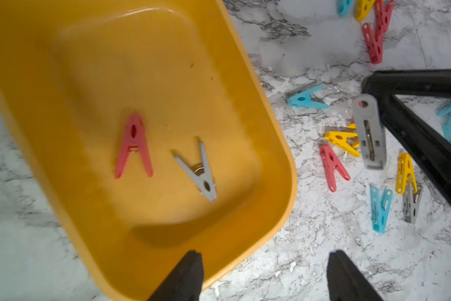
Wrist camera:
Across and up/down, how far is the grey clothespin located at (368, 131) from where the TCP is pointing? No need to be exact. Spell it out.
Six centimetres to the right, three centimetres up.
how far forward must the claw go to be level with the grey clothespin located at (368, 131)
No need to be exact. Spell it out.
Six centimetres.
